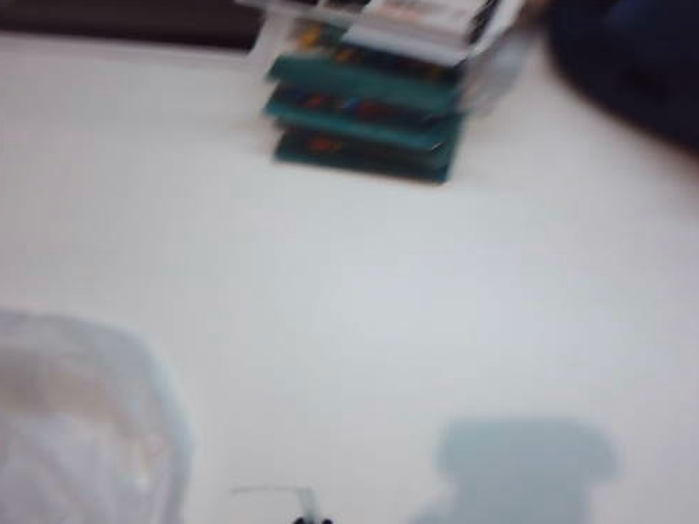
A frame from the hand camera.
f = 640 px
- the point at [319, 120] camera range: 17.4 inches
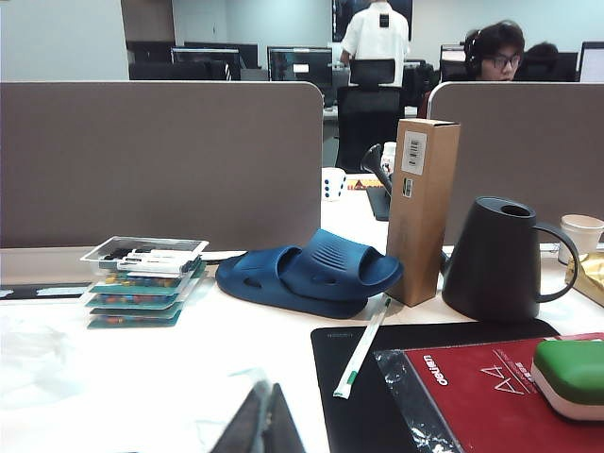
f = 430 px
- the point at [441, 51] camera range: 167.2 inches
